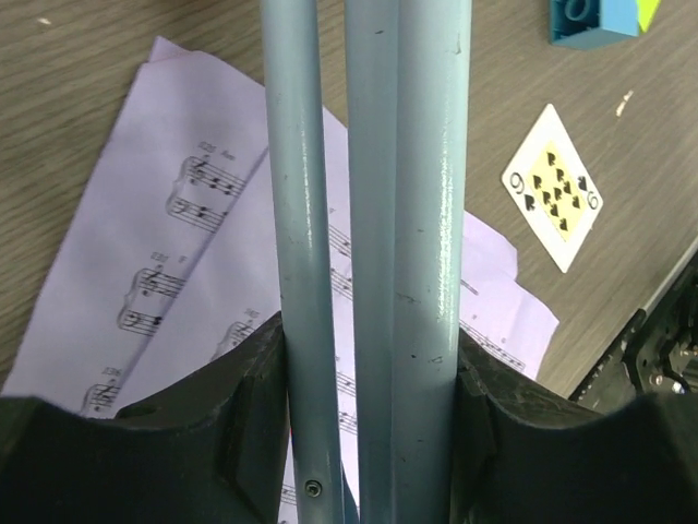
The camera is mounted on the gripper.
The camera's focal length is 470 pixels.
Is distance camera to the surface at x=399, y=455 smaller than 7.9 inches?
Yes.
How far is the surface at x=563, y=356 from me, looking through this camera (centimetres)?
30.9 centimetres.
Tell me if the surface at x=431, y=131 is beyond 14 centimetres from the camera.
No.
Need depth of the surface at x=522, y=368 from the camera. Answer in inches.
10.8 inches.
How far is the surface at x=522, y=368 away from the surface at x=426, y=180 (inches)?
9.0 inches.
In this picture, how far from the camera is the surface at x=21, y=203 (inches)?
5.7 inches.
